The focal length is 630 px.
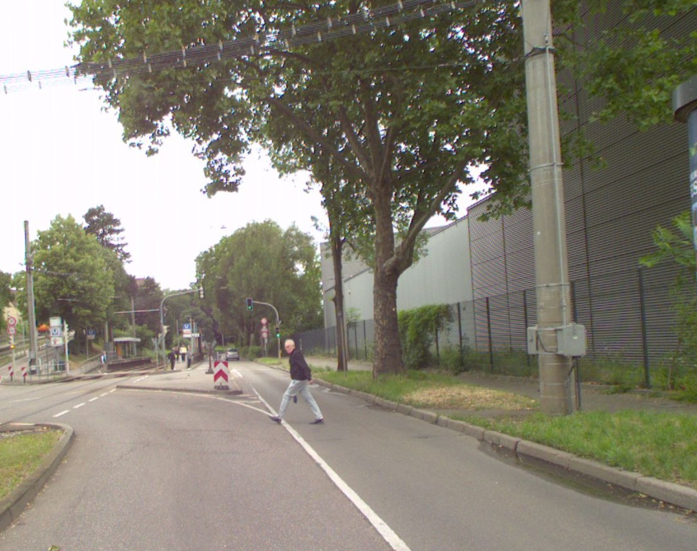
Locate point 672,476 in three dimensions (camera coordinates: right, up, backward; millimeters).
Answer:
(3141, -2037, -7068)

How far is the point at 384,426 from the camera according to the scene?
12327mm

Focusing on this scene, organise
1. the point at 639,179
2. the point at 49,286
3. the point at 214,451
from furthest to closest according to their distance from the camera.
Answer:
the point at 49,286
the point at 639,179
the point at 214,451

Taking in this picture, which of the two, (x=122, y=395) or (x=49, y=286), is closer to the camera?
(x=122, y=395)

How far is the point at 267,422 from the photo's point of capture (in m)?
12.6

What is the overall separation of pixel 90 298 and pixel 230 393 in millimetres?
39329

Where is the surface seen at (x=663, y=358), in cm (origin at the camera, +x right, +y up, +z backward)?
(600, -172, -1417)

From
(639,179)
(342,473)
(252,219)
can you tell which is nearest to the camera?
(342,473)

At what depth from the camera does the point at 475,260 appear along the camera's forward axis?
100 ft

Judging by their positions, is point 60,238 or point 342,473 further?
point 60,238

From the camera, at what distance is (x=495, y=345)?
2450cm

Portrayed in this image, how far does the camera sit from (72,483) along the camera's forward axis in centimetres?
643

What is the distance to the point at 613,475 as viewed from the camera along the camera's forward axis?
7.64m

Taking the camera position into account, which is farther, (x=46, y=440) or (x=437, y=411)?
(x=437, y=411)

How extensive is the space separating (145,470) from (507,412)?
7.79 metres

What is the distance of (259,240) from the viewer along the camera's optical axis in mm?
67857

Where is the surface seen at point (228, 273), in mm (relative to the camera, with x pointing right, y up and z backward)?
(-15436, 329, -77453)

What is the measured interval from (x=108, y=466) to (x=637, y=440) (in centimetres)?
666

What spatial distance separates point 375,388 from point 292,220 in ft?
200

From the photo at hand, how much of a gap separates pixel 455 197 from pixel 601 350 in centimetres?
663

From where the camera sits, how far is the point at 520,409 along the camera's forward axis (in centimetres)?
1328

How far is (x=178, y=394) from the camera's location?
2039 centimetres

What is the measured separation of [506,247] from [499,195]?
11.5 meters
